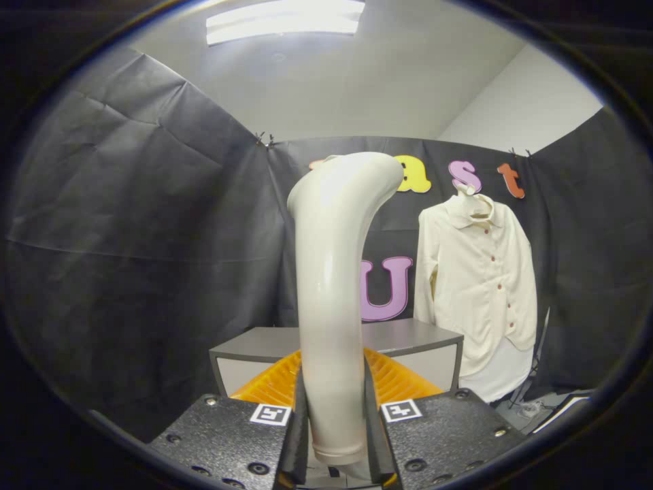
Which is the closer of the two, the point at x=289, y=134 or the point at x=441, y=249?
the point at x=441, y=249
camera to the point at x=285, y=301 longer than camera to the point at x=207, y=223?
yes
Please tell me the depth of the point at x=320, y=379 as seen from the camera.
3.6 inches
